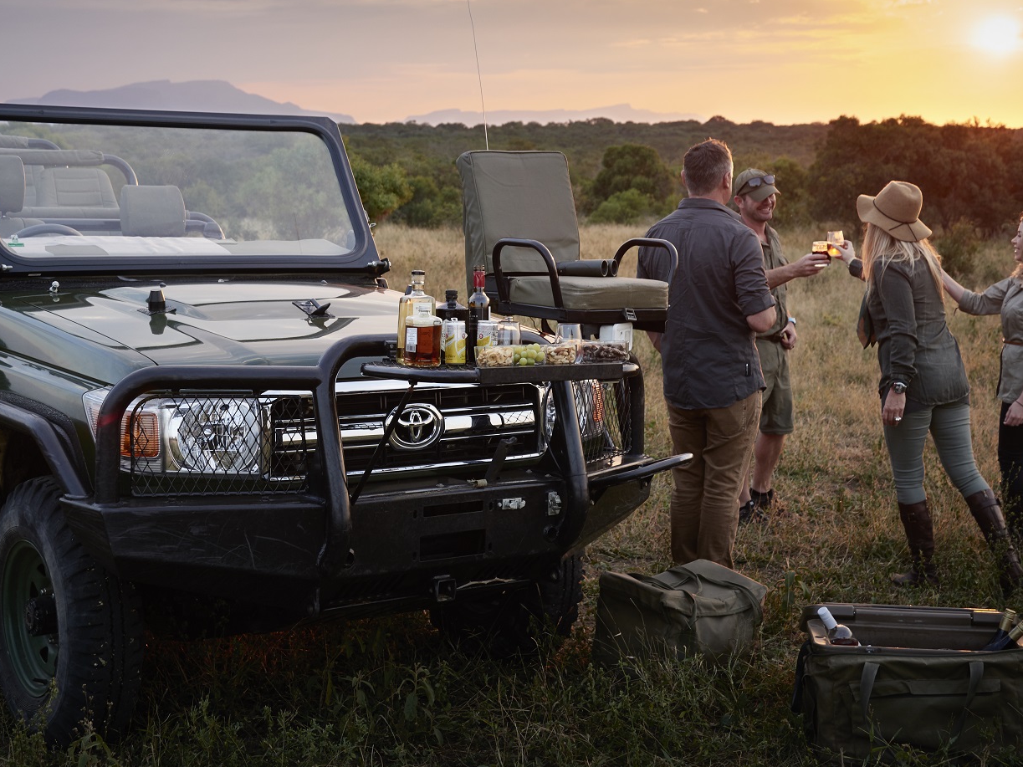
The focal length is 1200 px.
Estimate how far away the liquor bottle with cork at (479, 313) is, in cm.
361.1
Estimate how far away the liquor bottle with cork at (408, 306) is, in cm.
351.4
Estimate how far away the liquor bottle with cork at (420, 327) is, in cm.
346.5
